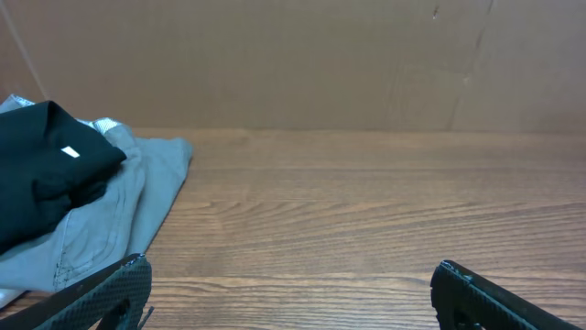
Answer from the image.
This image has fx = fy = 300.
Prompt: Where is the black cloth at <51, 181> left-right relative to the gripper fingers, and how far?
Response: Around 23.2 centimeters to the left.

Prompt: Give the depth of the black cloth at <51, 181> relative to the camera.
Response: The black cloth at <51, 181> sits about 28.2 centimeters away.

